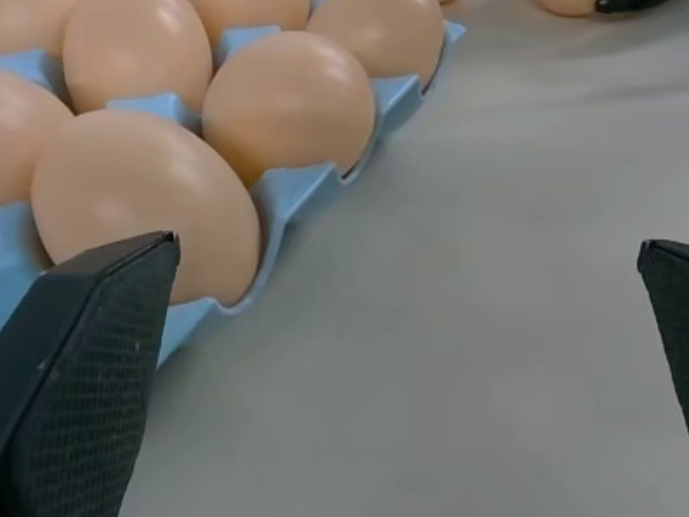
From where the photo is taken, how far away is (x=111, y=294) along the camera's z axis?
7.8 centimetres

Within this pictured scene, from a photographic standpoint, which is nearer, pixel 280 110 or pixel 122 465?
pixel 122 465

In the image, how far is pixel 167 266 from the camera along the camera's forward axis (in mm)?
100

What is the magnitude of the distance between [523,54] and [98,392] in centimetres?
22.1

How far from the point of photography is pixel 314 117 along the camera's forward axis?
162mm

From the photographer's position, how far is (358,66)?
172 mm

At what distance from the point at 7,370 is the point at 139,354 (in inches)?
0.95

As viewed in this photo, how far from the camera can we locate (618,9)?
0.844 feet

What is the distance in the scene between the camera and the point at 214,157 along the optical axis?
145 mm

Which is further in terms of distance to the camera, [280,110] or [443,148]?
[443,148]

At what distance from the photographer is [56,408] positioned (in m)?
0.065

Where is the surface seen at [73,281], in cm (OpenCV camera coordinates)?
(-3.0, 0.2, 7.6)

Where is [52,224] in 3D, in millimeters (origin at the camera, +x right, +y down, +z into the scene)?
(-57, -7, 135)

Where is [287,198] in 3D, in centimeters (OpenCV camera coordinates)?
(-1.3, -1.3, 15.2)

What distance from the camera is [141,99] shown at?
173 mm

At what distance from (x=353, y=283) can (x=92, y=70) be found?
0.088m

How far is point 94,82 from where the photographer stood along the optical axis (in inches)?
7.01

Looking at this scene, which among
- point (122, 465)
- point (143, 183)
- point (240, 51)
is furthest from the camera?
point (240, 51)

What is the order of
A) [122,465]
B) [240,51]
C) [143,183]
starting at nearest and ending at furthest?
[122,465] → [143,183] → [240,51]

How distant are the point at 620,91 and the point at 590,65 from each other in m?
0.019

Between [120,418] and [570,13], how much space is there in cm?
24.9
